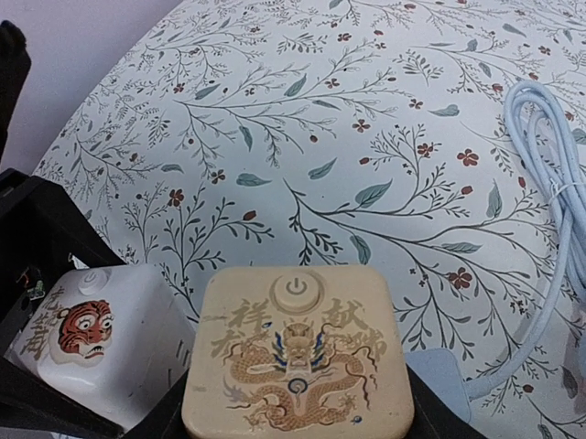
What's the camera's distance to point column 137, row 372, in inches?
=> 3.2
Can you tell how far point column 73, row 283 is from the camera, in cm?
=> 10.2
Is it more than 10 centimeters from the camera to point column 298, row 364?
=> no
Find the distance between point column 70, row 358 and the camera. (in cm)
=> 7.2
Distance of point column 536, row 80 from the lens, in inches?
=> 8.8
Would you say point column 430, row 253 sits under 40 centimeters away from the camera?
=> yes
